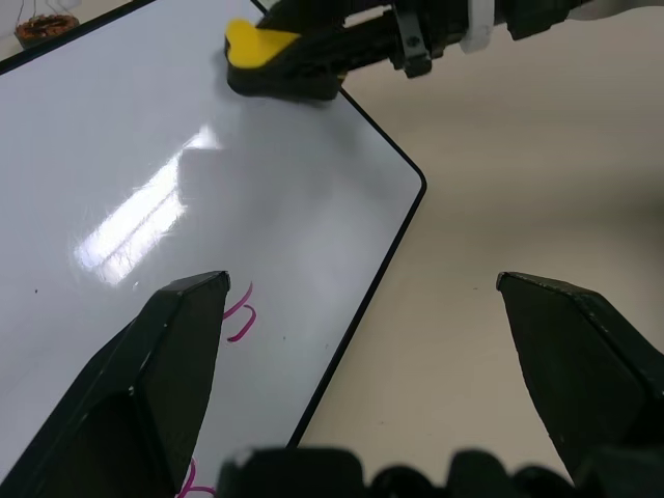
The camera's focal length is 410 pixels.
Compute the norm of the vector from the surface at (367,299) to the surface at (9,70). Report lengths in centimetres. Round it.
20 centimetres
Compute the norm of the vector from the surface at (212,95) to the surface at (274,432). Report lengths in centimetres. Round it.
17 centimetres
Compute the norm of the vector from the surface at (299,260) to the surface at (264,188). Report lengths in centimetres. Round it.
4 centimetres
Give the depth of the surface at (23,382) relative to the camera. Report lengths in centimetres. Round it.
14 centimetres
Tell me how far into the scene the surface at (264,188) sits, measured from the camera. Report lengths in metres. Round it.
0.21 metres
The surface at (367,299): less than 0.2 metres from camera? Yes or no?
no
